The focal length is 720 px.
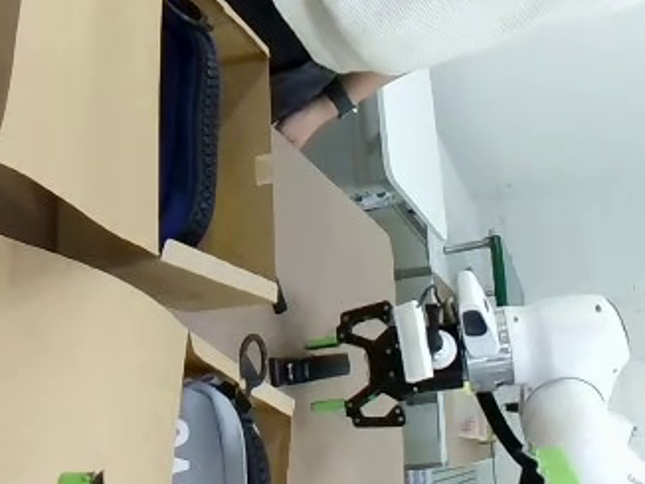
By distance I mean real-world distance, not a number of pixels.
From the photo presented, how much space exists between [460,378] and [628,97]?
271.7cm

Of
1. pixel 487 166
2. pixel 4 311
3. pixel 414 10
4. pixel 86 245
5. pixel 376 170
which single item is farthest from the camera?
pixel 487 166

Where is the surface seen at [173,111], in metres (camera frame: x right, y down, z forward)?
(-0.102, -0.091, 0.484)

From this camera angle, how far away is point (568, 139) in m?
3.372

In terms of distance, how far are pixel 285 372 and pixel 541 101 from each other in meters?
2.689

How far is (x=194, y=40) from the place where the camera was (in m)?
0.498

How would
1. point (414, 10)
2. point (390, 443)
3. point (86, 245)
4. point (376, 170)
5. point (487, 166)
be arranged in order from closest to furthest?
point (86, 245) < point (414, 10) < point (390, 443) < point (376, 170) < point (487, 166)

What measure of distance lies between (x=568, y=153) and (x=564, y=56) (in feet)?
2.517

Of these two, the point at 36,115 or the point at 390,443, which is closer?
the point at 36,115

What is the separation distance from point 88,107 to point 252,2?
0.587m

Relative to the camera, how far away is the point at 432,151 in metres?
1.913

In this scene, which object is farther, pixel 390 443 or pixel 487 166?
pixel 487 166

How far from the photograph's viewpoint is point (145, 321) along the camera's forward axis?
1.355 ft

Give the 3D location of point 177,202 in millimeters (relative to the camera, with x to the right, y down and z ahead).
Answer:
(-95, -27, 466)

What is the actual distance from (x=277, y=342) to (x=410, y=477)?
1403 millimetres

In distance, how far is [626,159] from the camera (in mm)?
3469

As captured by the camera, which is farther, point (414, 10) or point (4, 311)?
point (414, 10)

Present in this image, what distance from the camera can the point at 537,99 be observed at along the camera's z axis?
10.222ft

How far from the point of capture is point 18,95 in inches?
10.38

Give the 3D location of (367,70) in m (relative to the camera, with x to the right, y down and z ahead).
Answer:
(0.062, -0.234, 0.956)

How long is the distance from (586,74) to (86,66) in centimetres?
294.3

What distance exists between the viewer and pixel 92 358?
1.201ft

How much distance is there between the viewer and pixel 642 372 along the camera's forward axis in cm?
326.2
